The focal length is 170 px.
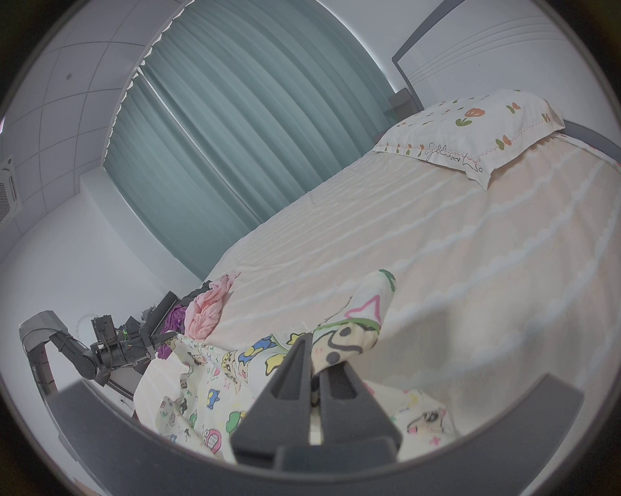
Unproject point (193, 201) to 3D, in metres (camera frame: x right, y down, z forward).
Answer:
(-1.279, -0.518, 1.589)

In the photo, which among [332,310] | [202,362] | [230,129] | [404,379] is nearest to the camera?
[404,379]

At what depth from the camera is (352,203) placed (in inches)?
19.42

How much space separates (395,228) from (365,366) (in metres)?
0.23

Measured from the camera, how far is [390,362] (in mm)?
136

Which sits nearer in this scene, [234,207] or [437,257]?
[437,257]

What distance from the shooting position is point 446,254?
180 mm

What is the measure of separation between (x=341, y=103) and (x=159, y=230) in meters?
2.66

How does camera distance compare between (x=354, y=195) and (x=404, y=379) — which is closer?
(x=404, y=379)

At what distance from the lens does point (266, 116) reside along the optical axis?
112.2 cm

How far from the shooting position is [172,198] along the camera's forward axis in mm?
1575

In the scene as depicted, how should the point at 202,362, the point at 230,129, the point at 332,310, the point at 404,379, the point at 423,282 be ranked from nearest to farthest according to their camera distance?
the point at 404,379
the point at 423,282
the point at 332,310
the point at 202,362
the point at 230,129

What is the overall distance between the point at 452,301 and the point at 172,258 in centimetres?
298.2

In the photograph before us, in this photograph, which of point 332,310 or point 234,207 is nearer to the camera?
point 332,310

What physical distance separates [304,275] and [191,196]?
73.14 inches

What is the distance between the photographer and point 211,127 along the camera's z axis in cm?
117.4

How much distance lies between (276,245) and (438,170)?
584 millimetres

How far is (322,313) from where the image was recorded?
0.25 meters

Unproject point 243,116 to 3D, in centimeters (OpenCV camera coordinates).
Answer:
(-55.7, -110.7, 112.4)

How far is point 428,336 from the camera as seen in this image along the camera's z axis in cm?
13.3

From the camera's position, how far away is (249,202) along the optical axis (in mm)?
1572

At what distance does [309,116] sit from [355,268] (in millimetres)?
1356

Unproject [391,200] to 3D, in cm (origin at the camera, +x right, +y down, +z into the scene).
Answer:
(19.2, -11.2, 36.4)
